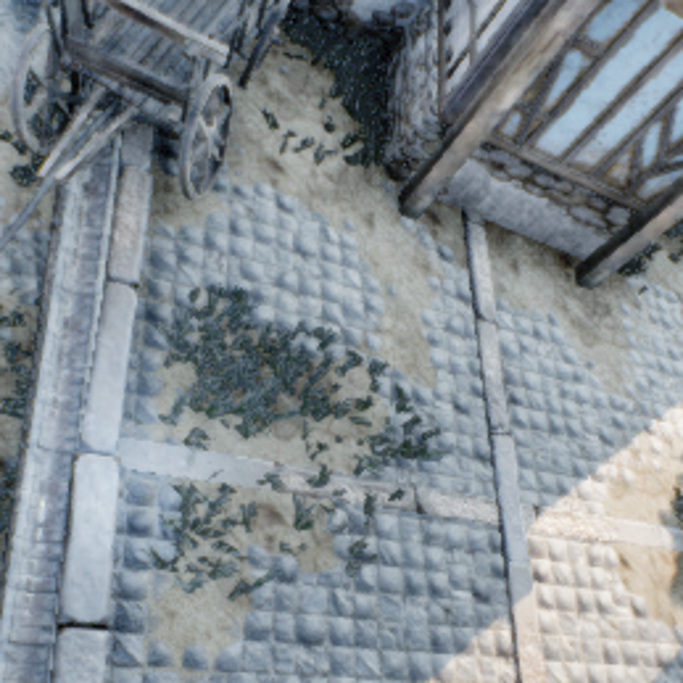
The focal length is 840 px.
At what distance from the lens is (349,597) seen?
7143 mm

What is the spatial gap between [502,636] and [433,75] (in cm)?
615

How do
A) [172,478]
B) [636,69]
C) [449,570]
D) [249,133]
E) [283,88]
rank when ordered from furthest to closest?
[283,88] → [249,133] → [636,69] → [449,570] → [172,478]

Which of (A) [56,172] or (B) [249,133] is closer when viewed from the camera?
(A) [56,172]

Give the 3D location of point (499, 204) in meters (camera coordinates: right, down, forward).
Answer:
(1.95, -1.61, 10.37)

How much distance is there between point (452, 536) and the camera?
26.0 feet

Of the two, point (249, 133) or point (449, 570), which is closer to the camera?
point (449, 570)

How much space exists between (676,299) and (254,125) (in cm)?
622

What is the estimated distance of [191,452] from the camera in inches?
283

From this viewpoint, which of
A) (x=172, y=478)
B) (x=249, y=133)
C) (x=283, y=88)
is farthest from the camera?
(x=283, y=88)

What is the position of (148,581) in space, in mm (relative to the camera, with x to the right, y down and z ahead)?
(-1481, 1894, 6473)

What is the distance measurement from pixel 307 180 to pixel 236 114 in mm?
1039

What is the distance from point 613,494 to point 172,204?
221 inches

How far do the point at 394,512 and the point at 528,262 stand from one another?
165 inches

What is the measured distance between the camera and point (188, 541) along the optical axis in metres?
6.69

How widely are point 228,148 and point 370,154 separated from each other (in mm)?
1659

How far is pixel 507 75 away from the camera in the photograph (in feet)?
27.2

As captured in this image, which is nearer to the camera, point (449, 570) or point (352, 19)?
point (449, 570)

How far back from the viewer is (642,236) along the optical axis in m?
9.96

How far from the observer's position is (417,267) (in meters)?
9.61

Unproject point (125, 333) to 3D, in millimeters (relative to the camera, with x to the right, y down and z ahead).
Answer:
(-1826, -26, 7326)

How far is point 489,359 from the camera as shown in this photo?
929 cm

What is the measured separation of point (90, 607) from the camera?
19.9 ft
